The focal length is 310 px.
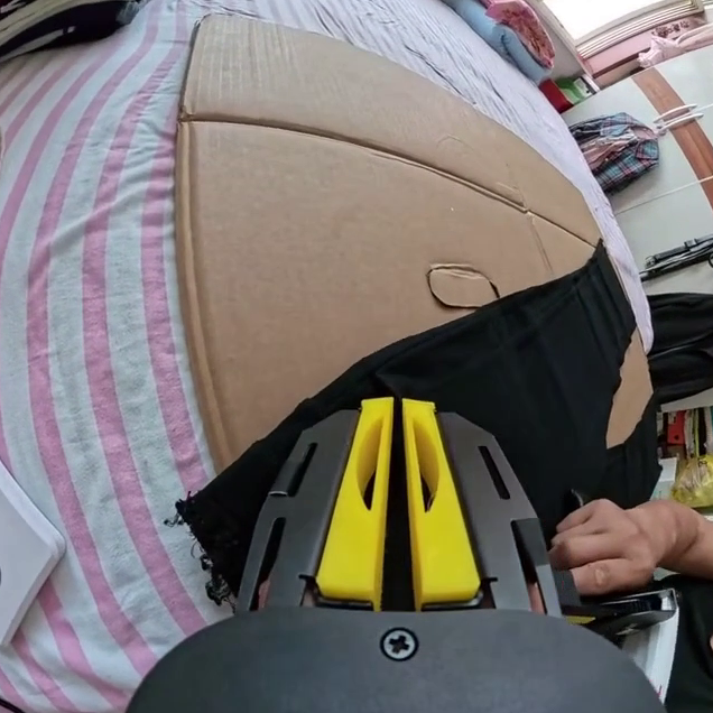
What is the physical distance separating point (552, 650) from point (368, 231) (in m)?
0.332

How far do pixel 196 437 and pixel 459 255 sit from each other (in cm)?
35.4

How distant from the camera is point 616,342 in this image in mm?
689

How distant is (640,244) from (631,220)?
236 mm

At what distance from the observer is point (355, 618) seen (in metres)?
0.045

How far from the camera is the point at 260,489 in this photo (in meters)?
0.167

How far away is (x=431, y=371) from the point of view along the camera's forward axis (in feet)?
0.937

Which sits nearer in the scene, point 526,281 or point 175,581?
point 175,581

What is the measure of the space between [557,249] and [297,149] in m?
0.605

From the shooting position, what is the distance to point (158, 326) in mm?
200

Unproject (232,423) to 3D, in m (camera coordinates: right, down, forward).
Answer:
(-0.085, 0.043, 0.203)

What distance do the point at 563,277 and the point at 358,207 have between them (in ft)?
1.586

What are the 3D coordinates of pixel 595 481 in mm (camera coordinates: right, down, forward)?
(382, 190, 383)

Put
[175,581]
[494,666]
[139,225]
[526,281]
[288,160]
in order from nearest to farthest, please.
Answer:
1. [494,666]
2. [175,581]
3. [139,225]
4. [288,160]
5. [526,281]

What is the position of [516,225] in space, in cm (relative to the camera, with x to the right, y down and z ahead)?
(28.5, -24.9, 51.3)

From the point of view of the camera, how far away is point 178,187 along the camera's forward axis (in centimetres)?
22.7

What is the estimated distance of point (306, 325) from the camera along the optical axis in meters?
0.250

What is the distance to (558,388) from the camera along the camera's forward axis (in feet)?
1.339

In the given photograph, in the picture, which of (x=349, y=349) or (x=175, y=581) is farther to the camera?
(x=349, y=349)

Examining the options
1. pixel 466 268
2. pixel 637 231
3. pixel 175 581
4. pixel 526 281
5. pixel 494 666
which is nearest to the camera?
pixel 494 666

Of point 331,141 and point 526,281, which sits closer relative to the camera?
point 331,141

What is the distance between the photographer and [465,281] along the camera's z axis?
1.223 ft

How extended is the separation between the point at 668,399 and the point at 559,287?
2.437 meters
